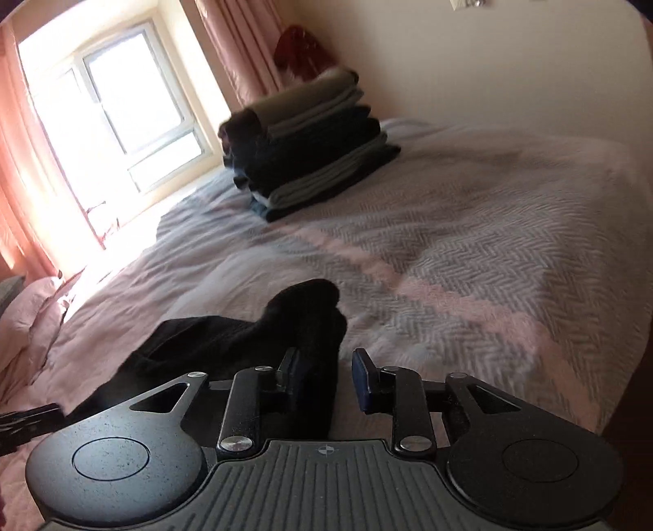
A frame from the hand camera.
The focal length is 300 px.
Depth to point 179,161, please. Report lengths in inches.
83.7 inches.
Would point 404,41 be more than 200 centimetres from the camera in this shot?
No.
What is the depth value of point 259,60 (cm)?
145.6 centimetres.
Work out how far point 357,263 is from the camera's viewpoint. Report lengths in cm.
33.2 centimetres.
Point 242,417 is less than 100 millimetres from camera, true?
Yes.
